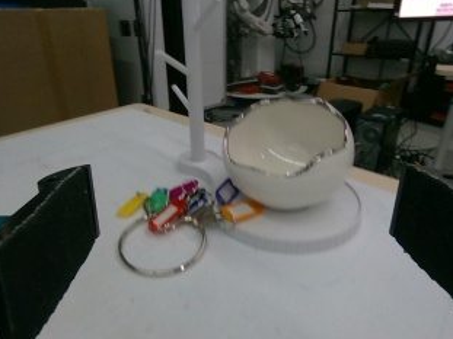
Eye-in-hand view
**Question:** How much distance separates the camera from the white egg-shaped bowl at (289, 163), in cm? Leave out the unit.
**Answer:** 37.5

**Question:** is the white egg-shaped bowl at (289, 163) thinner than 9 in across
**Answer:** yes

